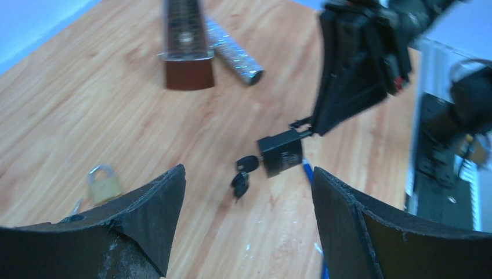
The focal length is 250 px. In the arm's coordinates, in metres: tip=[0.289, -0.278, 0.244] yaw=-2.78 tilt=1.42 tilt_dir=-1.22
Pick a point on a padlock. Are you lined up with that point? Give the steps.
Padlock: pixel (105, 188)
Spot straight below the gripper: (232, 238)
Error right in the image ≈ -0.180 m
Error up in the image ≈ 0.058 m
Image right, in the arm's axes = (cos(yaw), sin(yaw)) = (cos(-2.78), sin(-2.78)) = (-0.935, -0.354)
Image up, in the arm's axes = (-sin(yaw), cos(yaw)) = (0.354, -0.935)
Move = error right × image right + error up × image up = -0.180 × (-0.935, -0.354) + 0.058 × (0.354, -0.935) = (0.189, 0.009) m
New position = tip + move = (0.289, -0.278) + (0.189, 0.009) = (0.478, -0.269) m
Distance to move = √(0.189² + 0.009²) = 0.189 m
Lined up (within 0.02 m)? 0.189 ≥ 0.02, so no
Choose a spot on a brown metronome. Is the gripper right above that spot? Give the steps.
Brown metronome: pixel (187, 56)
Spot straight below the gripper: (232, 238)
Error right in the image ≈ -0.088 m
Error up in the image ≈ 0.265 m
Image right, in the arm's axes = (cos(yaw), sin(yaw)) = (cos(-2.78), sin(-2.78)) = (-0.935, -0.354)
Image up, in the arm's axes = (-sin(yaw), cos(yaw)) = (0.354, -0.935)
Move = error right × image right + error up × image up = -0.088 × (-0.935, -0.354) + 0.265 × (0.354, -0.935) = (0.176, -0.217) m
New position = tip + move = (0.289, -0.278) + (0.176, -0.217) = (0.465, -0.495) m
Distance to move = √(0.176² + (-0.217)²) = 0.279 m
Lined up (within 0.02 m)? 0.279 ≥ 0.02, so no
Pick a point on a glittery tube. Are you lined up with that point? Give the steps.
Glittery tube: pixel (228, 49)
Spot straight below the gripper: (232, 238)
Error right in the image ≈ -0.024 m
Error up in the image ≈ 0.332 m
Image right, in the arm's axes = (cos(yaw), sin(yaw)) = (cos(-2.78), sin(-2.78)) = (-0.935, -0.354)
Image up, in the arm's axes = (-sin(yaw), cos(yaw)) = (0.354, -0.935)
Move = error right × image right + error up × image up = -0.024 × (-0.935, -0.354) + 0.332 × (0.354, -0.935) = (0.140, -0.302) m
New position = tip + move = (0.289, -0.278) + (0.140, -0.302) = (0.429, -0.580) m
Distance to move = √(0.140² + (-0.302)²) = 0.333 m
Lined up (within 0.02 m)? 0.333 ≥ 0.02, so no
